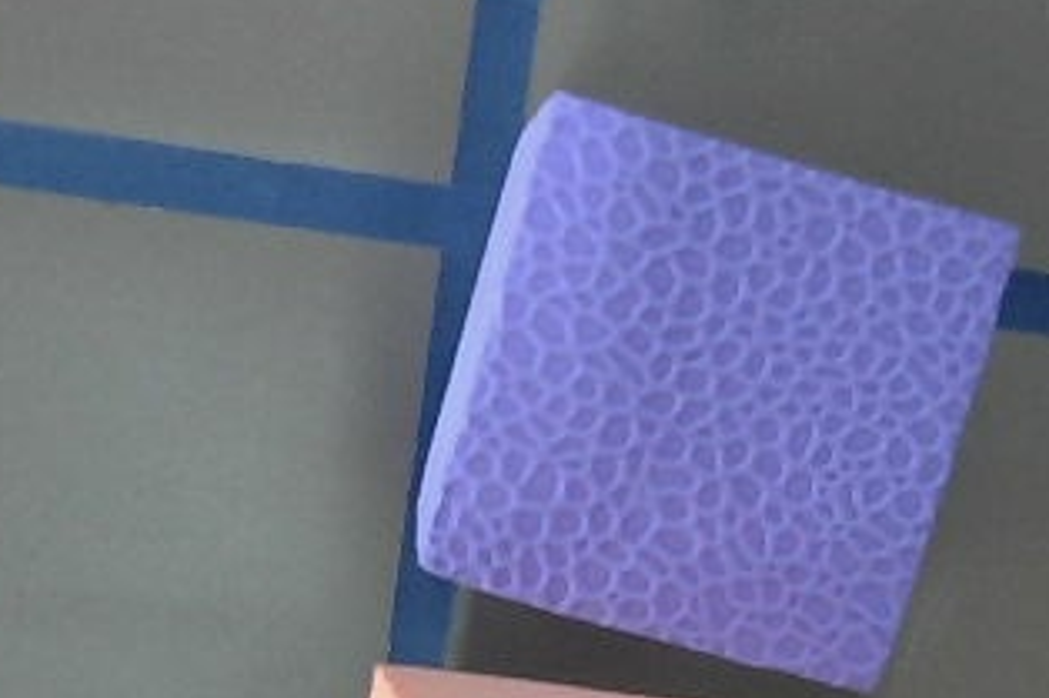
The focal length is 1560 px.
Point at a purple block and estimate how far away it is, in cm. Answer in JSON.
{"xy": [719, 359], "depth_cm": 18.4}
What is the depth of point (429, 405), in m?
0.246
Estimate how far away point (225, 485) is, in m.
0.247
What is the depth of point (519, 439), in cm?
18.4
